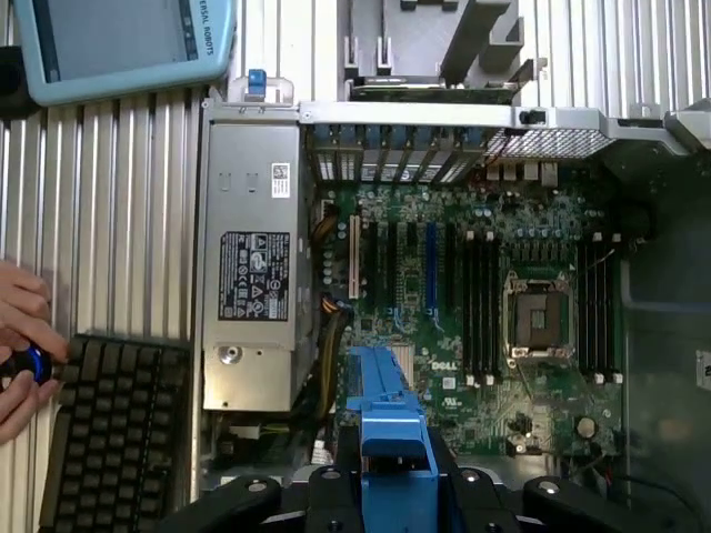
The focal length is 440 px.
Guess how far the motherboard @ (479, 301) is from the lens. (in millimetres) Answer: The camera is 464 mm from the motherboard @ (479, 301).
